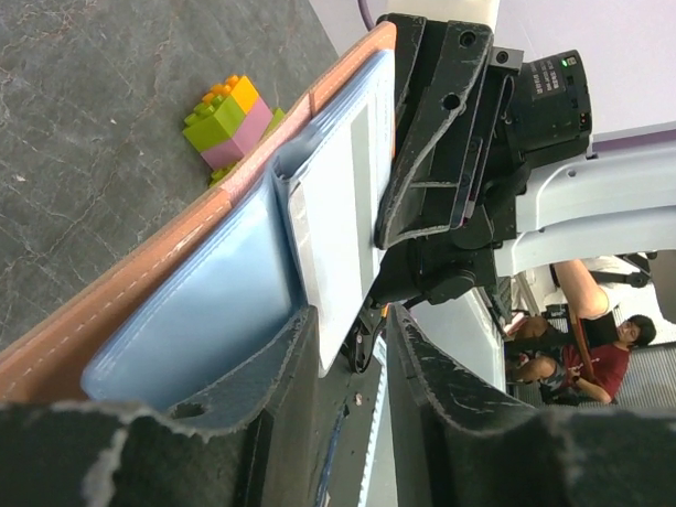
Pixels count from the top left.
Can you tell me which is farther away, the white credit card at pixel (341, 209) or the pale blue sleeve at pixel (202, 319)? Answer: white credit card
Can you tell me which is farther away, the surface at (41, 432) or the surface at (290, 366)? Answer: surface at (290, 366)
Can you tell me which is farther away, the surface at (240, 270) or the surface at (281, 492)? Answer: surface at (240, 270)
